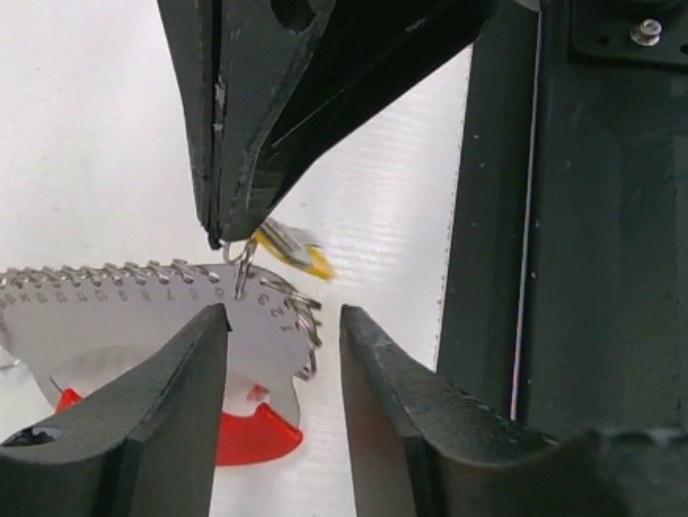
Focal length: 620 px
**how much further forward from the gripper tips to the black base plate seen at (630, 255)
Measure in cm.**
It's 9.2 cm.

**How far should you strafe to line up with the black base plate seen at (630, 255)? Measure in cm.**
It comes to 15.6 cm right.

